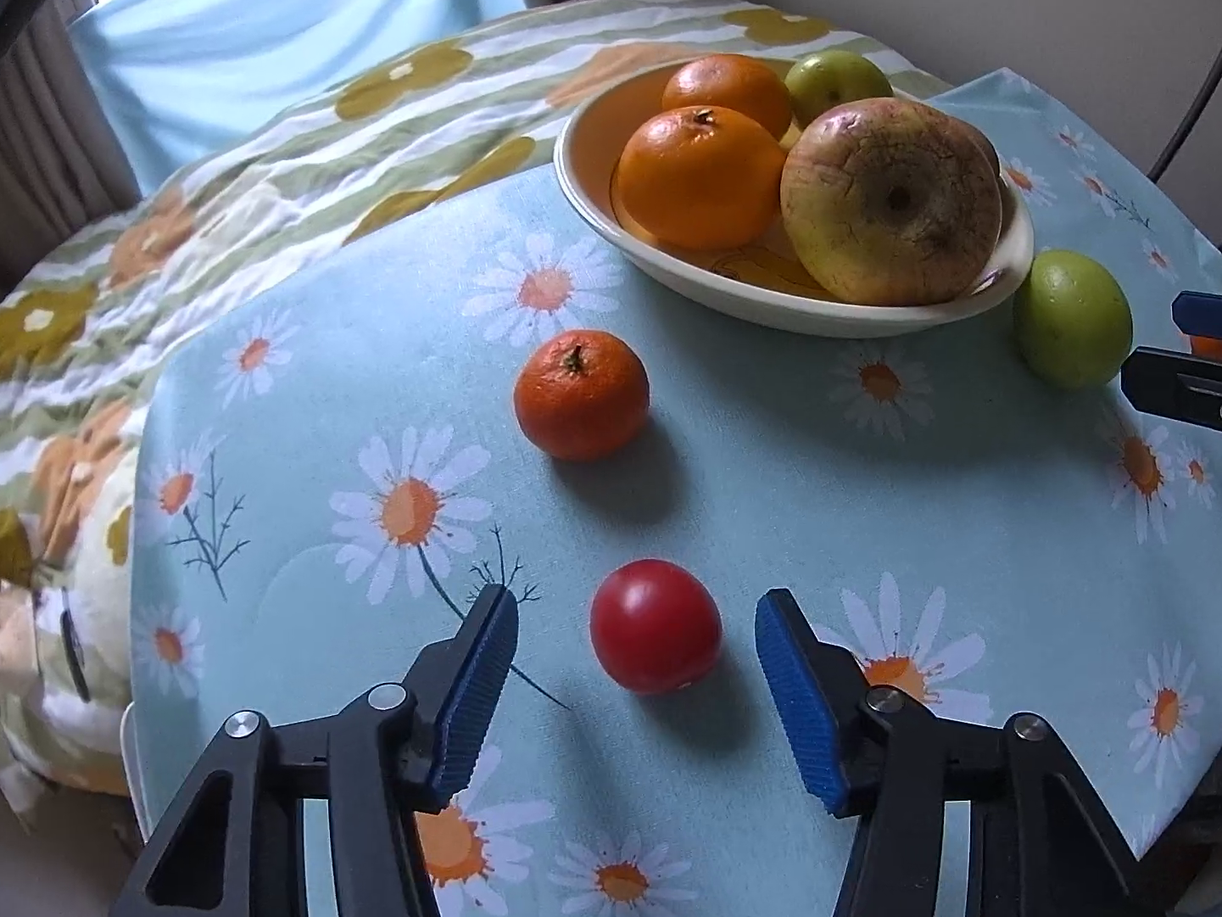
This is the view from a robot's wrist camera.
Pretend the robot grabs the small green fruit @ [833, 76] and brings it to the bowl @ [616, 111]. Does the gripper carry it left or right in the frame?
left
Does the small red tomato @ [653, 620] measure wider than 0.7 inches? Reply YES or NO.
YES
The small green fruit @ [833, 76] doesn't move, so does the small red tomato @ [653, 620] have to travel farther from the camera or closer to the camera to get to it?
farther
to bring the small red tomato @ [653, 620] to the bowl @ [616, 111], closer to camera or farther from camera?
farther
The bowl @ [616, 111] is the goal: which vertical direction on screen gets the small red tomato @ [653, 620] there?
up
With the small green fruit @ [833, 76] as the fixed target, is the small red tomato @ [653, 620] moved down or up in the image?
up
